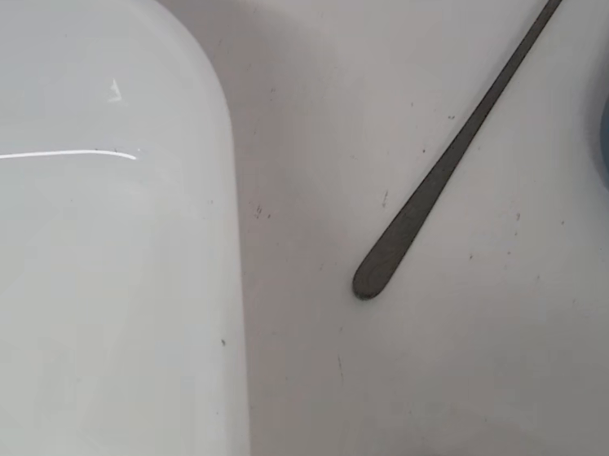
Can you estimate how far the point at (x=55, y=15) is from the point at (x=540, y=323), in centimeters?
~18.2 centimeters
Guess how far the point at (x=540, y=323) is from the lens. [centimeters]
~21.0 centimeters
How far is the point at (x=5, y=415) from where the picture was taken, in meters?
~0.163 meters
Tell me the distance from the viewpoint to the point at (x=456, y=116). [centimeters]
~23.0 centimeters
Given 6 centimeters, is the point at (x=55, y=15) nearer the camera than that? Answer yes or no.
No
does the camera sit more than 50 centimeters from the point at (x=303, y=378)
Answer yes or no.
No
